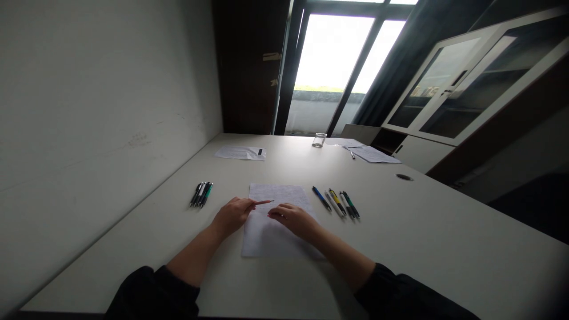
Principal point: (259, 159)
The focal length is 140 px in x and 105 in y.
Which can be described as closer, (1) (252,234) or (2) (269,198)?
(1) (252,234)

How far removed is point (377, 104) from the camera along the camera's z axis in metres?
1.786

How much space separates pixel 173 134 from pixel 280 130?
1.805 metres

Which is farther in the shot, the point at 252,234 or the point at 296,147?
the point at 296,147

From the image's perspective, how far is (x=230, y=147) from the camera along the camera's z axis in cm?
90.8

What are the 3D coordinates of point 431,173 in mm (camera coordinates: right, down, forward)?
(1663, 184, 1342)

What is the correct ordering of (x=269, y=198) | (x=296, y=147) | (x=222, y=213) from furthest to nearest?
(x=296, y=147), (x=269, y=198), (x=222, y=213)

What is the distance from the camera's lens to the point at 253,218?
0.402 metres

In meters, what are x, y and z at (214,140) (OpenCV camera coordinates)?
(-0.338, -0.188, 1.034)

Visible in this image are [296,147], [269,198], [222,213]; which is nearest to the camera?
[222,213]

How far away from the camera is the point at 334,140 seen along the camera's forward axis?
1.126 m

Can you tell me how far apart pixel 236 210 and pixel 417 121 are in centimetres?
211.7

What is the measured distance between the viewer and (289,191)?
1.714 feet

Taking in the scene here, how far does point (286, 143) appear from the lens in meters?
1.020

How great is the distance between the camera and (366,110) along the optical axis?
6.055 feet

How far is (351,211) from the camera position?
43.6 cm

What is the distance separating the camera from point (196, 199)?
1.512 ft

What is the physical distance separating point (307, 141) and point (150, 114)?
0.974 m

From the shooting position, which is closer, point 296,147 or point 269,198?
point 269,198

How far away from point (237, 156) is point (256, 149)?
168 millimetres

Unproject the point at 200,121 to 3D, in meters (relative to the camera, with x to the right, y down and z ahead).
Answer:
(-0.357, -0.301, 0.834)

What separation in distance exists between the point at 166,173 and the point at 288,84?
6.381 ft

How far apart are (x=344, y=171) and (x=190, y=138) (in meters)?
0.816
